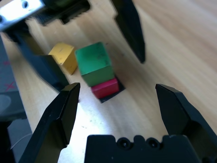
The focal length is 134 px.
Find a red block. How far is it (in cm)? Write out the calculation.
Position in the image: (105, 87)
Edges: (93, 93), (118, 84)
Apparent span = sqrt((118 - 93)**2 + (93 - 84)**2) = 27 px
True span ~ 4.0 cm
Depth = focal length * true span / apparent span = 134 * 4.0 / 27 = 19.9 cm
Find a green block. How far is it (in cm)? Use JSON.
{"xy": [94, 65], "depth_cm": 16.7}
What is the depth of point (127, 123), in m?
0.208
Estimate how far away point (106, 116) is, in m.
0.218
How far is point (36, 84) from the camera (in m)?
0.261
